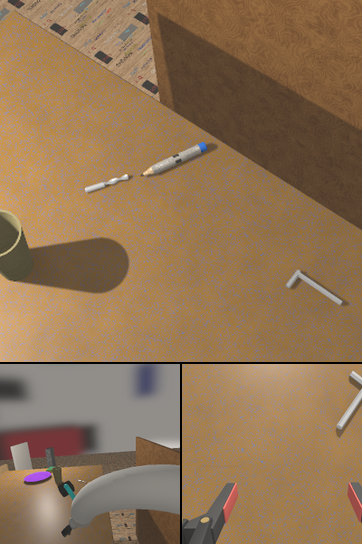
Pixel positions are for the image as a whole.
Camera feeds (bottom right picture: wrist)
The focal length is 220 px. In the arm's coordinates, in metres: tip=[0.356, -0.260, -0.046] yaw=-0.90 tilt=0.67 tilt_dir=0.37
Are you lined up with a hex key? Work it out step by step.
Hex key: at (356, 400)
Spot straight below the gripper: (282, 494)
Gap right in the picture ≈ 0.088 m
Gap up in the picture ≈ 0.109 m
Picture right, in the arm's axes = (cos(yaw), sin(yaw)) = (cos(-0.90), sin(-0.90)) = (0.622, -0.783)
Picture up, in the arm's axes = (-sin(yaw), cos(yaw)) = (0.783, 0.622)
Move = gap right × picture right + gap up × picture up = 0.088 × (0.622, -0.783) + 0.109 × (0.783, 0.622) = (0.140, -0.001) m
Goal = tip + move = (0.356, -0.260) + (0.140, -0.001) = (0.496, -0.261) m
Length of the move = √(0.140² + (-0.001)²) = 0.140 m
Lined up (within 0.02 m)? 0.140 ≥ 0.02, so no
